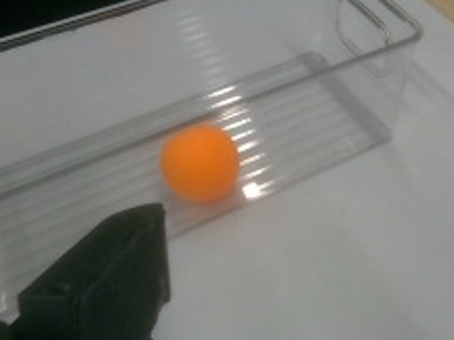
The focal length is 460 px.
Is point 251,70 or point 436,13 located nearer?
point 251,70

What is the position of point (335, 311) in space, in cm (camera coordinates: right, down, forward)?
(5.1, 6.7, 20.7)

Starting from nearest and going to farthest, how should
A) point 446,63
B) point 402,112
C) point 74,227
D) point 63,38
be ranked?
1. point 74,227
2. point 63,38
3. point 402,112
4. point 446,63

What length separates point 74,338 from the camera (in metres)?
0.055

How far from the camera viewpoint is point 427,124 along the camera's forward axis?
0.882ft

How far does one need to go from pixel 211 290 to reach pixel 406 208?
11.1 cm

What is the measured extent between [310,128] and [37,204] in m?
0.125

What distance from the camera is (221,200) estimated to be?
245 mm

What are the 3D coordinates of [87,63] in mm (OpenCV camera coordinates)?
(-73, -57, 263)

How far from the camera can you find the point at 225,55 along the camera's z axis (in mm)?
296

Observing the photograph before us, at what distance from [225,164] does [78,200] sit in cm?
6.7

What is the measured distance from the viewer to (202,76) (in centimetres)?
30.2

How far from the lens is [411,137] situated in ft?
0.868

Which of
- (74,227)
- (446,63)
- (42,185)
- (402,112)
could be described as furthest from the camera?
(446,63)

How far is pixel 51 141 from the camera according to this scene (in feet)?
0.955

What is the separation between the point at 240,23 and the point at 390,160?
0.121 metres

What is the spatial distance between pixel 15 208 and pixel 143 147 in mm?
52

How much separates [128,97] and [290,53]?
111mm

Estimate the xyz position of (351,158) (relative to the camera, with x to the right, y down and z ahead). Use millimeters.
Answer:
(73, -7, 260)

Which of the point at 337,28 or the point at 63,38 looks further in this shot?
the point at 337,28

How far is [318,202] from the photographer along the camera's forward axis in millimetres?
245

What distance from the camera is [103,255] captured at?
6.4 cm

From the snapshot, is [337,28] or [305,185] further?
[337,28]
